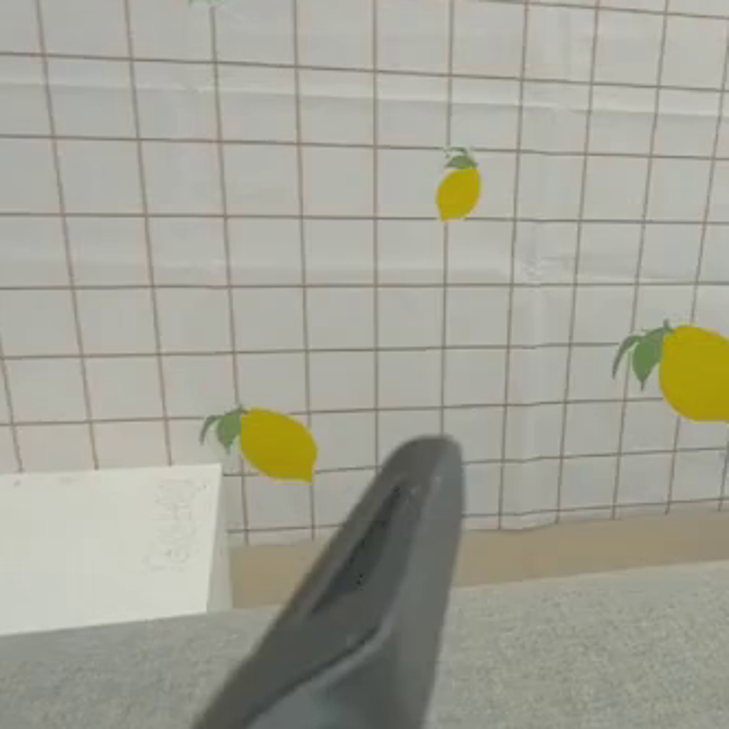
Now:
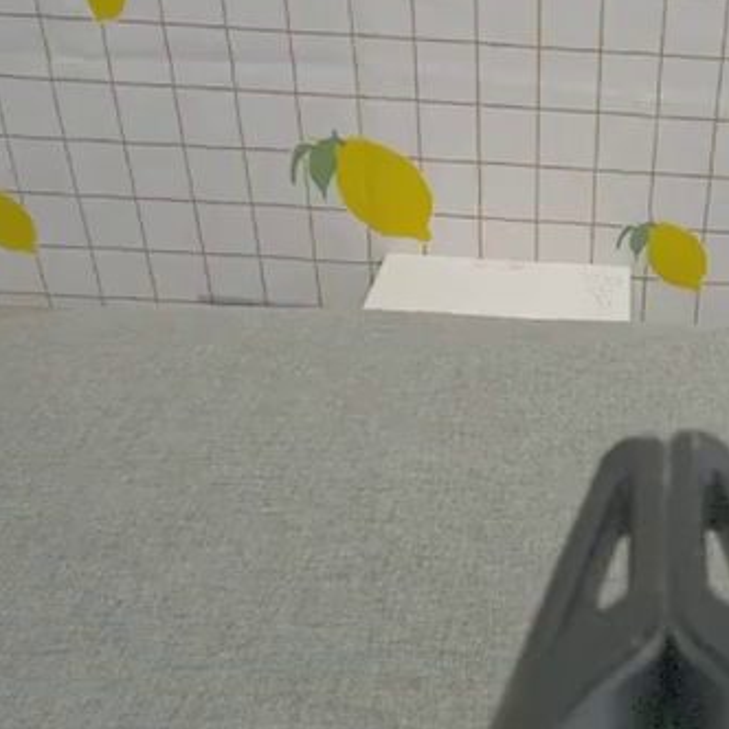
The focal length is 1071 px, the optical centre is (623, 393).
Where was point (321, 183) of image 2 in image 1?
out of view
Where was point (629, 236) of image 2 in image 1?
[214, 427]
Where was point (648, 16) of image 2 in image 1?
[203, 173]
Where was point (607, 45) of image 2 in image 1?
[155, 209]
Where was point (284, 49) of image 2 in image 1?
out of view
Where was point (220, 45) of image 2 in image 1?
out of view
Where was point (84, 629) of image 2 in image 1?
out of view
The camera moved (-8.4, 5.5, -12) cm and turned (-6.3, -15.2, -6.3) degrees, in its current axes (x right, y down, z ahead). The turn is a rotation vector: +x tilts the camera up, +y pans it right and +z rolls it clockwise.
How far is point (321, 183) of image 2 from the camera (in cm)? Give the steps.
In image 1: out of view, so can't triangulate
Estimated depth ~ 93.2 cm
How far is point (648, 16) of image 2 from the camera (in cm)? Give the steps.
In image 1: (203, 173)
Lens distortion: small
Corrected for the turn = (203, 173) rotated by (6.3, 15.2, 6.3) degrees = (530, 36)
Parallax in x = 530 - 648 = -118 px
Pixels from centre = 530 - 623 = -93 px
Depth = (focal length * move right - pixels from centre * move ahead) / parallax = (1071 * (-8.4) - (-93) * (-12)) / (-118) = (-8996.4 - 1116) / (-118) = -10112.4 / (-118) = 85.7 cm
